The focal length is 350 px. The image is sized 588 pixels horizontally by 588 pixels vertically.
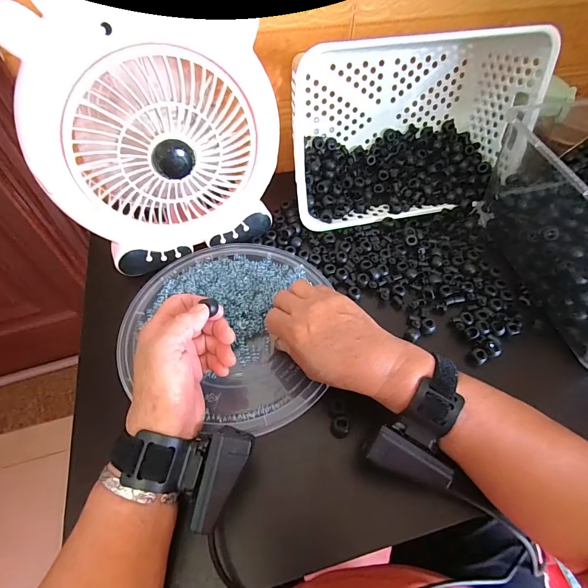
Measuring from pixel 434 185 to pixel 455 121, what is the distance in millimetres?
137

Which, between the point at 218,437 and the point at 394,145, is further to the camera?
the point at 394,145

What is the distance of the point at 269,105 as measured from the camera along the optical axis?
38.5 cm

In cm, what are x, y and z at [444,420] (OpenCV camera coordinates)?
(11.7, 9.9, 27.5)

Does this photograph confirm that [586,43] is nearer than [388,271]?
No

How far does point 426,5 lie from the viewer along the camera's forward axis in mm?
447

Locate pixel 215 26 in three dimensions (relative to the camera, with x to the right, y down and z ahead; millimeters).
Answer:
(-70, -238, 313)

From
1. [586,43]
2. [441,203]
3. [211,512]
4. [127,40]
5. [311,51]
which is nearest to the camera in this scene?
[211,512]

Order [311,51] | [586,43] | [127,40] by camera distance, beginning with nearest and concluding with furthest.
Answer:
1. [127,40]
2. [311,51]
3. [586,43]

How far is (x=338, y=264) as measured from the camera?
0.447 meters

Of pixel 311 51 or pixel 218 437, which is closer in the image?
pixel 218 437

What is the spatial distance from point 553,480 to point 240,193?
399mm

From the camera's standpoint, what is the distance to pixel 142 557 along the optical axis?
0.765 ft

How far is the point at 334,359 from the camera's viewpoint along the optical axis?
300mm

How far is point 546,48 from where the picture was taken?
1.338 feet

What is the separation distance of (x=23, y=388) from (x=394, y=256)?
124.9cm

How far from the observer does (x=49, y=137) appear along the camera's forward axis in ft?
1.019

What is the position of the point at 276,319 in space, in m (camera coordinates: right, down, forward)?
(-0.017, 0.024, 0.334)

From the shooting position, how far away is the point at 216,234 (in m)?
0.445

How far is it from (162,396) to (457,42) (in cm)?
56.8

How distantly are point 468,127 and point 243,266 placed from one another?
1.360 feet

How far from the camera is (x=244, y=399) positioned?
15.43 inches

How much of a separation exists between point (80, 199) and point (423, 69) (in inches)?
18.57
